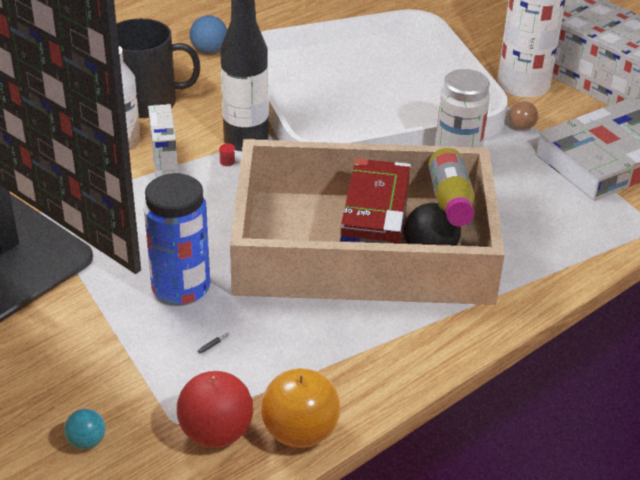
Question: What is the depth value of the cap at 227,155?
Answer: 148 cm

Question: Taking 250 cm as the threshold, is the surface at 237,233 beyond it from the camera?
Answer: no

Question: Report the depth value at the surface at 141,7.
Answer: 181 cm

Question: How far into the scene is the jar at 177,238, counting from the camera?
Answer: 122 cm

Question: What distance is there between the cap at 227,155 and the ball at 523,115?
Answer: 40 cm

